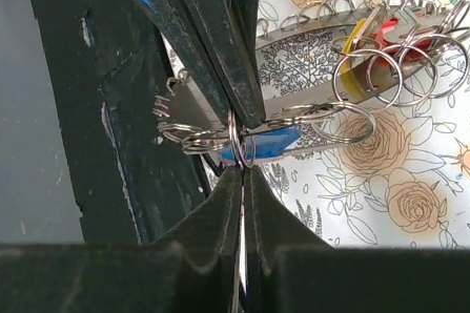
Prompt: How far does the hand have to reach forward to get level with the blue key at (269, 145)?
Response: 0.5 inches.

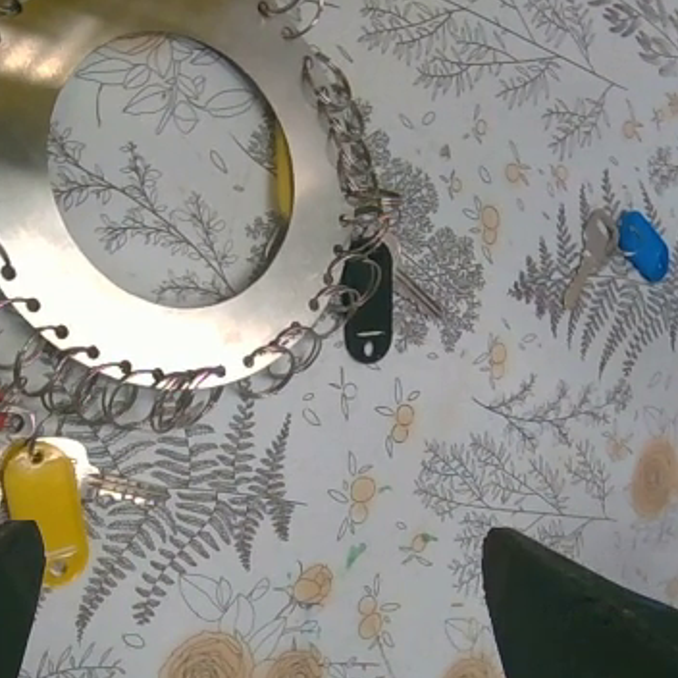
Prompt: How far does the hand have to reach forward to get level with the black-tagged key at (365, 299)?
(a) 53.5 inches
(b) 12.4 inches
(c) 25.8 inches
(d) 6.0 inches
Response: d

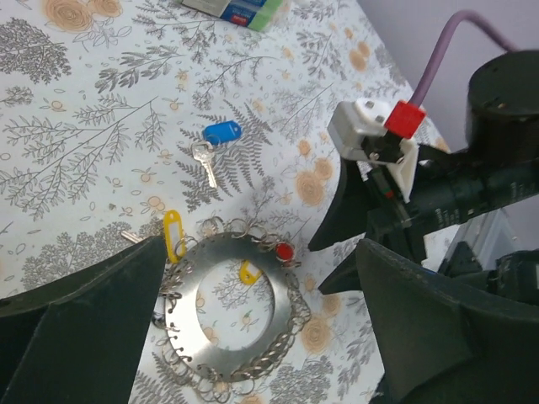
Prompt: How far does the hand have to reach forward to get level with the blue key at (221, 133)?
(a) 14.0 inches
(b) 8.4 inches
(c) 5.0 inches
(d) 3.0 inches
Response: b

